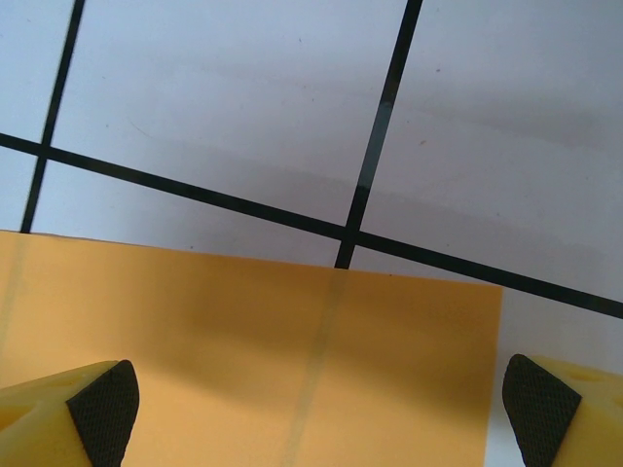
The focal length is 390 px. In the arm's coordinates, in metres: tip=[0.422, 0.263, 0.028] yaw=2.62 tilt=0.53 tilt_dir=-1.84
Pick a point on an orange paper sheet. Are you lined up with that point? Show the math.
Orange paper sheet: at (271, 364)
Going straight down, the gripper lands at: (326, 363)
Offset right in the picture ~ -0.016 m
Offset up in the picture ~ -0.001 m
Picture right, in the arm's axes = (cos(yaw), sin(yaw)) = (cos(2.62), sin(2.62)) = (-0.867, 0.498)
Picture up, in the arm's axes = (-sin(yaw), cos(yaw)) = (-0.498, -0.867)
Move = offset right * picture right + offset up * picture up = -0.016 * (-0.867, 0.498) + (-0.001) * (-0.498, -0.867) = (0.014, -0.007) m
Goal = tip + move = (0.422, 0.263) + (0.014, -0.007) = (0.436, 0.256) m
Distance to move = sqrt(0.014**2 + (-0.007)**2) = 0.016 m
Lined up (within 0.02 m)? 0.016 < 0.02, so yes
